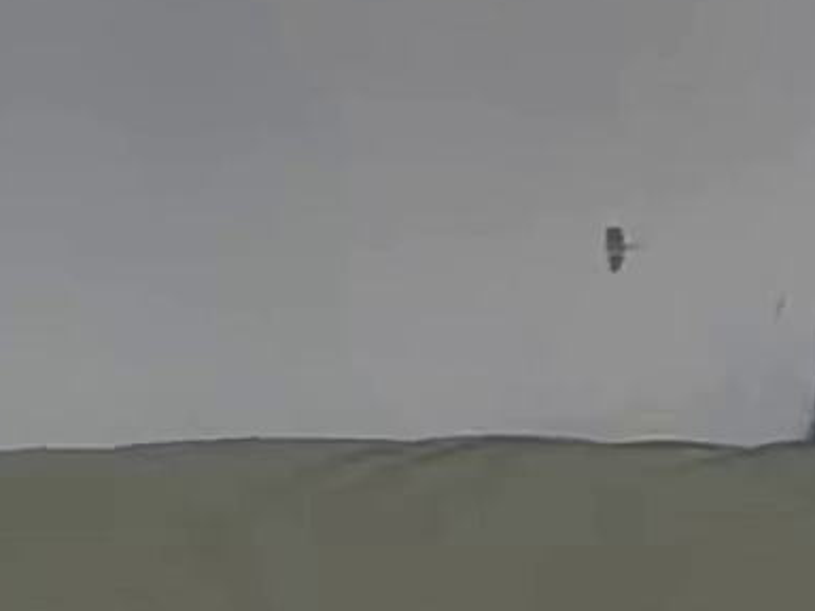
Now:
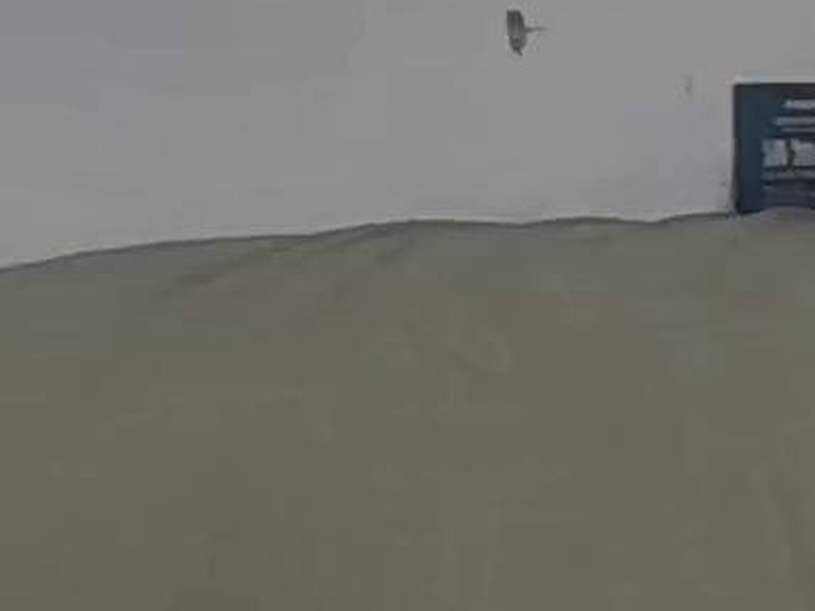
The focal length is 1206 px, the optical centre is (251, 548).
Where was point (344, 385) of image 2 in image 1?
out of view
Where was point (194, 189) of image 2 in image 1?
[279, 384]
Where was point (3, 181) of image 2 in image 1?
[86, 358]
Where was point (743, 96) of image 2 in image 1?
out of view
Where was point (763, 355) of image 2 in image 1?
out of view
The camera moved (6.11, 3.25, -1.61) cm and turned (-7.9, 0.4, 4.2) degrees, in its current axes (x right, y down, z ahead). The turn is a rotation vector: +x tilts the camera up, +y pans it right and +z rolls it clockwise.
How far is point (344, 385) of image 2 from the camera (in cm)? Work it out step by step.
Match in image 1: out of view, so can't triangulate
Depth ≈ 77.4 cm
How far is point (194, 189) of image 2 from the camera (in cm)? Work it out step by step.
Match in image 1: (279, 384)
Lens distortion: too large to triangulate
Depth ≈ 120.7 cm
